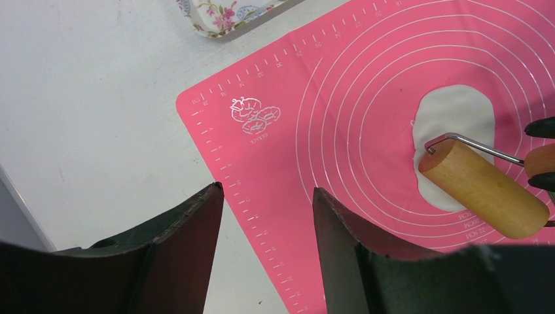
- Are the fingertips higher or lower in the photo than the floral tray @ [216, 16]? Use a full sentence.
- The fingertips are lower in the photo.
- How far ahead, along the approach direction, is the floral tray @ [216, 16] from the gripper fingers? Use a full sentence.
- Looking down the gripper's axis, the fingertips are behind the floral tray by 0.176 meters.
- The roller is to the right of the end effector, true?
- Yes
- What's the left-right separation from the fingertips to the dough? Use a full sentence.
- Measured sideways from the fingers, the position of the dough is 0.168 meters right.
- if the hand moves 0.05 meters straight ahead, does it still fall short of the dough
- Yes
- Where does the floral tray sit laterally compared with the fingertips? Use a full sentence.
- To be in line with the floral tray, the fingertips should slide 0.050 meters left.
